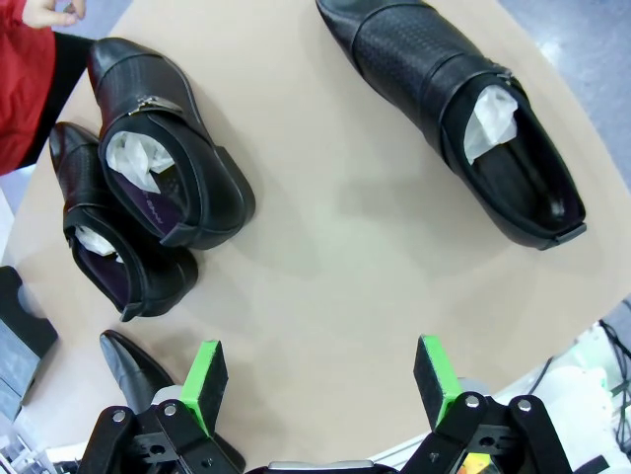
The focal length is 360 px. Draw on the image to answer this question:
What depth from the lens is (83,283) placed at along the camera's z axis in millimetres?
424

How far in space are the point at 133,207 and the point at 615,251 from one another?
0.443 m

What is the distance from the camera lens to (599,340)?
0.386 metres

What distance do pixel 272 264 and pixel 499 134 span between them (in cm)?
23.1

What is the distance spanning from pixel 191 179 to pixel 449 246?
22.0 cm

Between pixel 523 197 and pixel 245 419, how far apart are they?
1.288 feet

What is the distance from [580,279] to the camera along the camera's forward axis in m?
0.274

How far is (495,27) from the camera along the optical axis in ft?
0.784

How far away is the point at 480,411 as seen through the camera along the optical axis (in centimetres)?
8.2

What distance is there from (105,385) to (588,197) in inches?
26.58

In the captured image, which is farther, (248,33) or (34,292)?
(34,292)

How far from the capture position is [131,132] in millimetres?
245

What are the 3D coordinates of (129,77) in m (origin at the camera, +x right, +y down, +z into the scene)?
(-0.170, -0.152, 0.272)

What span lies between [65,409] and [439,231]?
2.449 feet

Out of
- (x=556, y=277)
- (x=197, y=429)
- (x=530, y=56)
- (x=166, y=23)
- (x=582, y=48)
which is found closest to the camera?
(x=197, y=429)

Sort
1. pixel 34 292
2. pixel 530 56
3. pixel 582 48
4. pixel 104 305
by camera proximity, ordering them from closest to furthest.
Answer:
1. pixel 530 56
2. pixel 104 305
3. pixel 34 292
4. pixel 582 48

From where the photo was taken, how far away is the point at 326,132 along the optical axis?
300 mm

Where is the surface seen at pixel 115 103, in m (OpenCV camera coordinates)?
(-0.174, -0.123, 0.261)

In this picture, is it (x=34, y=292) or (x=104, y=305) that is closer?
(x=104, y=305)

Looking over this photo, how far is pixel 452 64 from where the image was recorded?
189mm

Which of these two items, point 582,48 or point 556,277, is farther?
point 582,48

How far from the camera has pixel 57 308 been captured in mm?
458

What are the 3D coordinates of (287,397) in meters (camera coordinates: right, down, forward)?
(-0.032, 0.175, 0.383)
